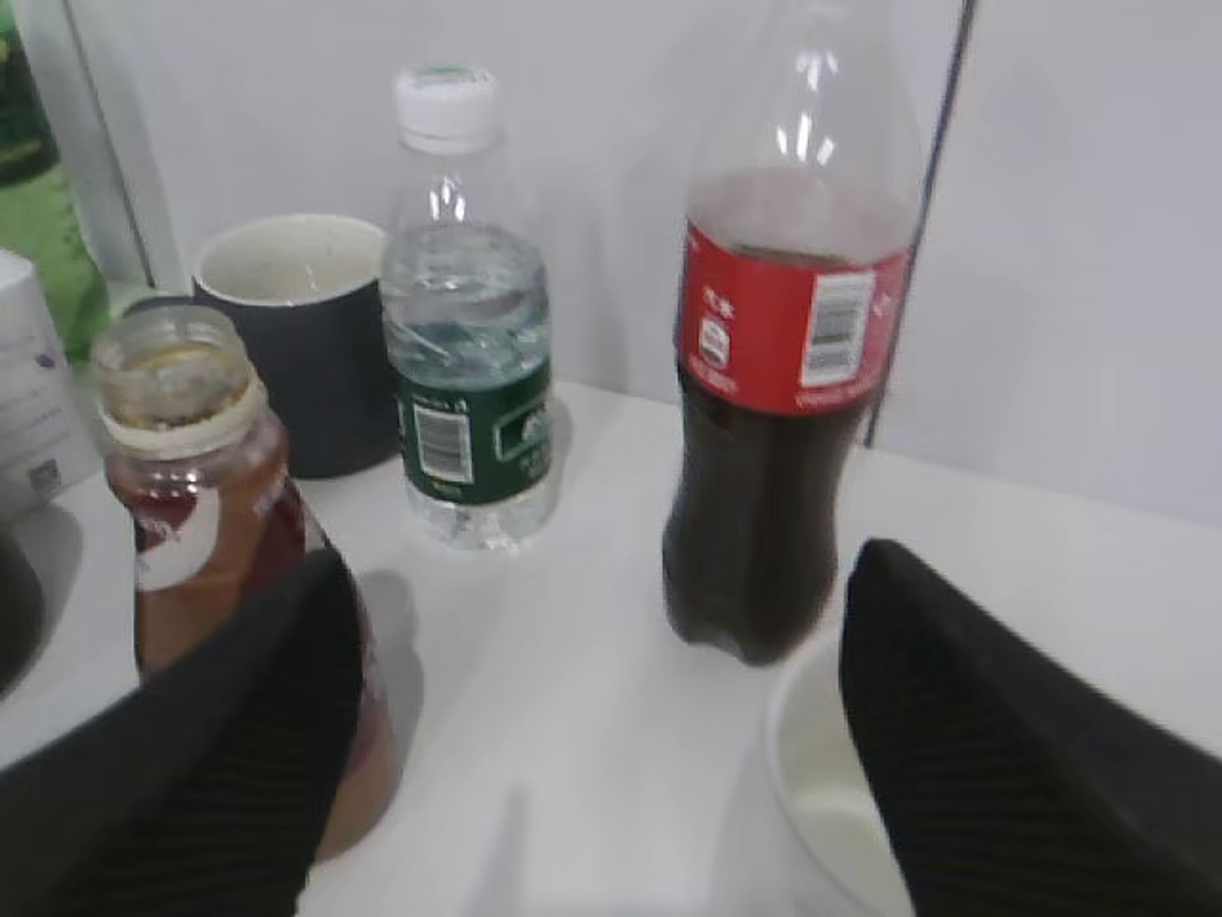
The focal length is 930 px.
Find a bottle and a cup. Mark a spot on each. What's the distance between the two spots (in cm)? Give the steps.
Bottle: pixel (464, 276), depth ~ 30.4 cm
Cup: pixel (291, 277), depth ~ 40.8 cm
Offset in the image plane ~ 9.3 cm
Depth offset = 40.8 - 30.4 = 10.4 cm
Straight-line distance = sqrt(offset in the image plane**2 + depth offset**2) = sqrt(9.3**2 + 10.4**2) = 14.0 cm
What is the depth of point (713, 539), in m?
0.298
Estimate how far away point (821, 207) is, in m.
0.233
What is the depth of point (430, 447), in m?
0.335
